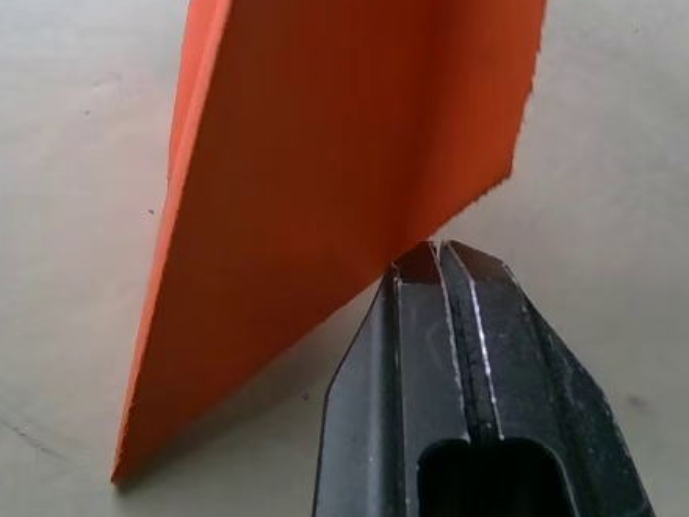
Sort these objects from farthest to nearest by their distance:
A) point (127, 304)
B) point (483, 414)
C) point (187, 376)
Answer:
point (127, 304) → point (187, 376) → point (483, 414)

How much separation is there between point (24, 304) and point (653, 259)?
0.138 metres

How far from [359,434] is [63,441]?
0.220 ft

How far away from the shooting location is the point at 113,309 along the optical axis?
0.403ft

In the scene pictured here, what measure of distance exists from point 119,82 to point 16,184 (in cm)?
4.2

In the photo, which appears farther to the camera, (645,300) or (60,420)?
(645,300)

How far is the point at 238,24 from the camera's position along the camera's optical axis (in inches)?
2.88

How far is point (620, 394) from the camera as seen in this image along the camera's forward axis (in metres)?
0.122

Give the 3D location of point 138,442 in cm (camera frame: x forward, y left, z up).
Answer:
(10.3, 3.3, -2.9)

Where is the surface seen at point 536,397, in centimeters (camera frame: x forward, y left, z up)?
(6.2, -1.9, -1.4)

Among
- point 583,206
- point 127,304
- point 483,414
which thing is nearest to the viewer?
point 483,414

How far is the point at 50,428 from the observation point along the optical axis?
0.356 feet

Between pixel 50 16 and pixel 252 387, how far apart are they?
138 mm

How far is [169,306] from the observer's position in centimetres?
9.2

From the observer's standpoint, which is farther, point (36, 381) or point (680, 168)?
point (680, 168)

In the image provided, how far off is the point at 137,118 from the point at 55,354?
0.224 feet

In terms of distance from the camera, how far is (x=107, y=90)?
0.165m

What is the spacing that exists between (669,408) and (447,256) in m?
0.073

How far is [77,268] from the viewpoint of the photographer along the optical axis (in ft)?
0.421

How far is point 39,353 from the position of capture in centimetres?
11.6

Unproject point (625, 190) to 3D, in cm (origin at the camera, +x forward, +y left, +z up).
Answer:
(15.8, -7.5, 1.8)

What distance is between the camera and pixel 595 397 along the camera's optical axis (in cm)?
6.3

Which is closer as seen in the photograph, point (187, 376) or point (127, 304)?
point (187, 376)
